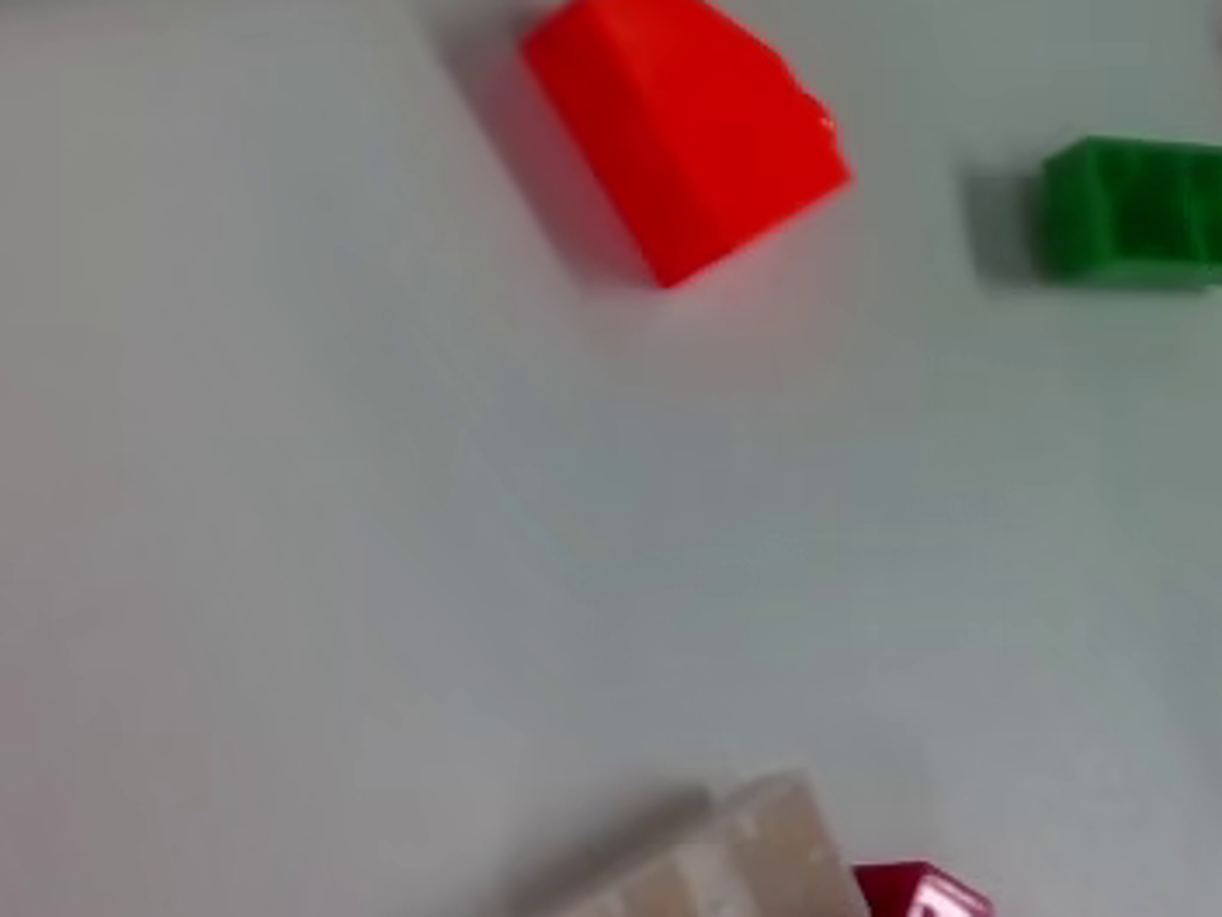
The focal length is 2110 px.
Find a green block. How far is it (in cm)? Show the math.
Pixel: (1136, 213)
Endpoints: (1169, 144), (1169, 286)
Size in the image = 286 - 144 = 142 px
Actual size: about 1.8 cm
Distance = focal length * actual size / size in the image = 2110 * 1.8 / 142 = 26.7 cm
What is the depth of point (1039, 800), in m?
0.238
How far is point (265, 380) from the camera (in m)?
0.205
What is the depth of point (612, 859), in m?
0.210
